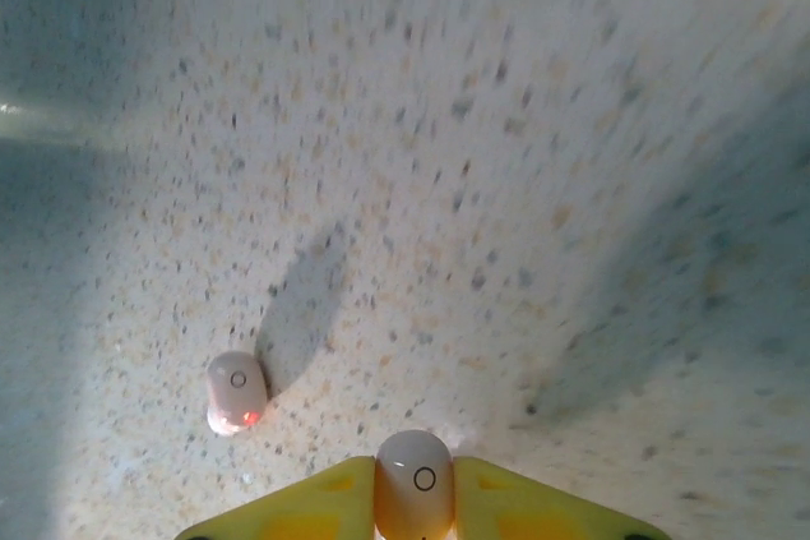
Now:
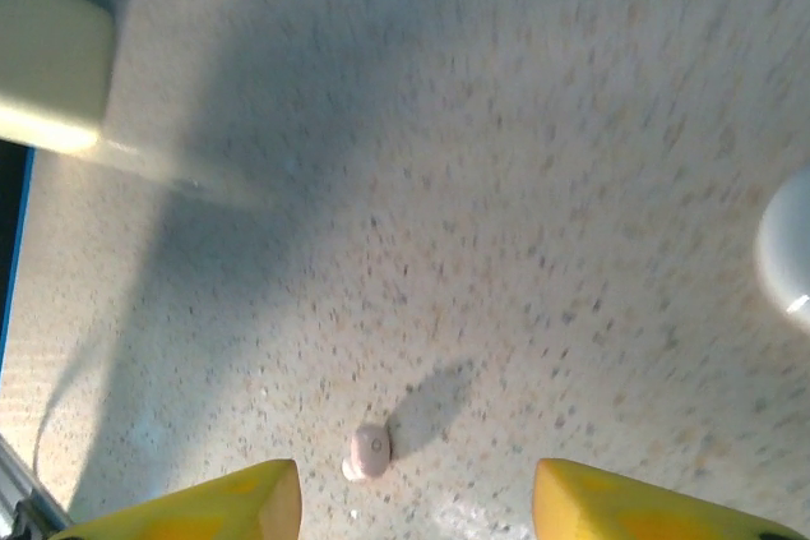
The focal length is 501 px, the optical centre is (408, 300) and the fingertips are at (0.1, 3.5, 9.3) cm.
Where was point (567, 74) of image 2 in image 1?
out of view
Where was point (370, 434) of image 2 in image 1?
[228, 366]
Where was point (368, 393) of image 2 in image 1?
[227, 313]
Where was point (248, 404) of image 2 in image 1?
[106, 366]
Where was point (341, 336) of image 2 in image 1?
[181, 244]
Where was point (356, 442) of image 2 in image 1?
[211, 380]
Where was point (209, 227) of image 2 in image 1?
[15, 152]
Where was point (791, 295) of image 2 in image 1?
out of view
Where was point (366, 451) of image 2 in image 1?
[226, 390]
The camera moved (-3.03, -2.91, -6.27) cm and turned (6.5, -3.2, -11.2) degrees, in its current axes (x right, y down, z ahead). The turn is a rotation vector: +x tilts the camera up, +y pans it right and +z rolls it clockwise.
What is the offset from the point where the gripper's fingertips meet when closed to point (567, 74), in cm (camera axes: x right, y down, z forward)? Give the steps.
Match in image 1: out of view, so can't triangulate
Estimated depth ≈ 17.2 cm
Right of the camera = (x - centre x) · depth / focal length = (567 - 408) · 17.2 / 501 = 5.5 cm
Down from the camera = (y - centre y) · depth / focal length = (74 - 300) · 17.2 / 501 = -7.8 cm
Offset = (right, down, depth) - fingertips = (5.5, -7.8, 17.2) - (0.1, 3.5, 9.3) = (5.4, -11.3, 7.9) cm
Is that point where the fingertips would close? no
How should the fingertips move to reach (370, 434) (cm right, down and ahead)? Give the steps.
Match in image 1: (228, 366)
Lens distortion: small
Corrected for the turn = (228, 366) rotated by (-6.5, 3.2, 11.2) degrees = (241, 389)
Disparity in x = 241 - 370 = -129 px
Pixels from centre = 241 - 408 = -167 px
Depth = (focal length · move right - pixels from centre · move ahead) / disparity = (501 · (-3.03) - (-167) · (-6.27)) / (-129) = (-1518.03 - 1047.09) / (-129) = -2565.12 / (-129) = 19.9 cm
Right of the camera = (x - centre x) · depth / focal length = (370 - 408) · 19.9 / 501 = -1.5 cm
Down from the camera = (y - centre y) · depth / focal length = (434 - 300) · 19.9 / 501 = 5.3 cm
Offset = (right, down, depth) - fingertips = (-1.5, 5.3, 19.9) - (0.1, 3.5, 9.3) = (-1.6, 1.8, 10.6) cm
Is that point where the fingertips would close? no
